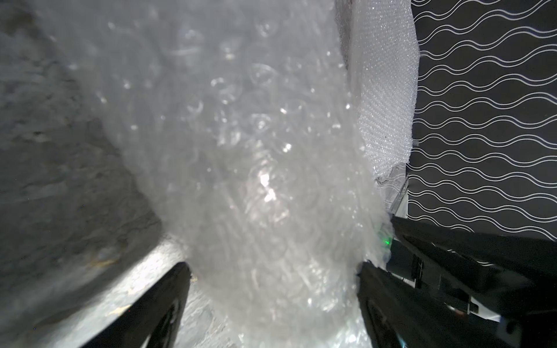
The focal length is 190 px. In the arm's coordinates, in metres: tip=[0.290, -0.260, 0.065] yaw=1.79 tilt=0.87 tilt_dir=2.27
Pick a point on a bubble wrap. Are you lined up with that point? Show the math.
Bubble wrap: at (383, 52)
Going straight down, the gripper lands at: (217, 239)
Gap right in the picture: about 0.284 m
Gap up in the picture: about 0.191 m
Picture right, in the arm's axes = (cos(yaw), sin(yaw)) = (cos(1.79), sin(1.79)) = (-0.217, 0.976)
Picture up, in the arm's axes = (-sin(yaw), cos(yaw)) = (-0.976, -0.217)
Move = gap right * picture right + gap up * picture up = 0.284 * (-0.217, 0.976) + 0.191 * (-0.976, -0.217) = (-0.248, 0.236) m
Goal = tip + move = (0.290, -0.260) + (-0.248, 0.236) = (0.042, -0.024) m
Length of the move = sqrt((-0.248)^2 + 0.236^2) = 0.342 m
Lined up (within 0.02 m)? 0.342 >= 0.02, so no
